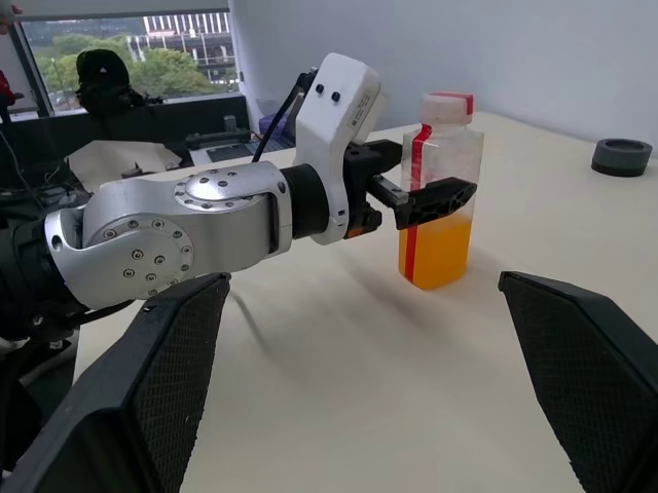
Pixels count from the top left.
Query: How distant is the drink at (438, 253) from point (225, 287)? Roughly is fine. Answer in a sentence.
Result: It's about 27 centimetres.
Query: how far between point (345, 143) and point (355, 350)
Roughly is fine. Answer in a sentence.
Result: I get 15 centimetres.
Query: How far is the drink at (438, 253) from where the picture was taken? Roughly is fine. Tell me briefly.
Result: Estimated at 34 centimetres.
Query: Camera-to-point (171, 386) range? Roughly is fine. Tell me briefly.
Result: 7 centimetres.
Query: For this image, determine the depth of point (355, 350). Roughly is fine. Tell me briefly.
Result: Approximately 30 centimetres.
